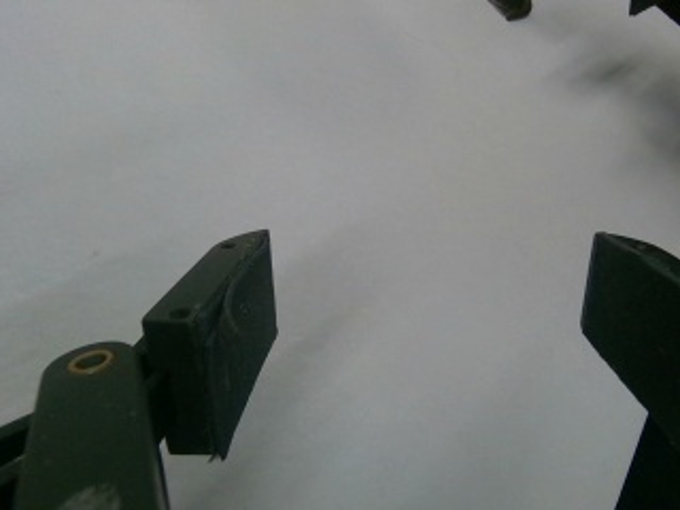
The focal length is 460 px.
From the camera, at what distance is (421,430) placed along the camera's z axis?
154mm

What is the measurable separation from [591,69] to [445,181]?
209 mm

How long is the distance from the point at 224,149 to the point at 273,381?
92mm

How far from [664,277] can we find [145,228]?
0.15 m

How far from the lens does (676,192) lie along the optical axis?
286 mm

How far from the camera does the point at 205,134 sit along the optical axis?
0.606 feet

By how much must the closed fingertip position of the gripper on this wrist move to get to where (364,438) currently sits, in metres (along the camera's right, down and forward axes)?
(-0.013, 0.052, 0.036)

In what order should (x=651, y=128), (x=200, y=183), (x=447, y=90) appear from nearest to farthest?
(x=200, y=183) < (x=447, y=90) < (x=651, y=128)

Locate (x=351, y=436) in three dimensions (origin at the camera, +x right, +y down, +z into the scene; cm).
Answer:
(0.4, 5.8, 14.6)

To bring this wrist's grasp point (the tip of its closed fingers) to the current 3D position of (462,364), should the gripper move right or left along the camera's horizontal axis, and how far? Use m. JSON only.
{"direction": "right", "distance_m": 0.026}

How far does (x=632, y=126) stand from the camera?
12.21 inches

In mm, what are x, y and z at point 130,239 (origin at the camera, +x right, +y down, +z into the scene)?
(-67, -5, 155)

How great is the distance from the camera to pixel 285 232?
0.17 meters

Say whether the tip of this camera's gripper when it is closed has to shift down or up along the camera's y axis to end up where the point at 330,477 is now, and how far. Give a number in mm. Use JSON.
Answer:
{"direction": "down", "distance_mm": 60}

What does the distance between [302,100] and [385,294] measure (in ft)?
0.33

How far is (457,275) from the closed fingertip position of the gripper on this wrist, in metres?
0.09

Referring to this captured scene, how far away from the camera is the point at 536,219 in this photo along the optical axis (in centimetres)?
22.7

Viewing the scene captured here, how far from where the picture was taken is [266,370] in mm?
147

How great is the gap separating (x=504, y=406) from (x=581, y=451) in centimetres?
3.7

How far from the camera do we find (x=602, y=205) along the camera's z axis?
9.94 inches

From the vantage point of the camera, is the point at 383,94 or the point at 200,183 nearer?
the point at 200,183

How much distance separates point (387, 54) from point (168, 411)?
233 mm

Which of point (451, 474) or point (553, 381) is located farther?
point (553, 381)

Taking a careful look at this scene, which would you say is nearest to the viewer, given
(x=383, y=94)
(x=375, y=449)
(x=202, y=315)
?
(x=202, y=315)

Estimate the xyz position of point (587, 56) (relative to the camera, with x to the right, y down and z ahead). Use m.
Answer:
(0.192, -0.154, 0.339)

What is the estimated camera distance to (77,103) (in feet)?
0.57
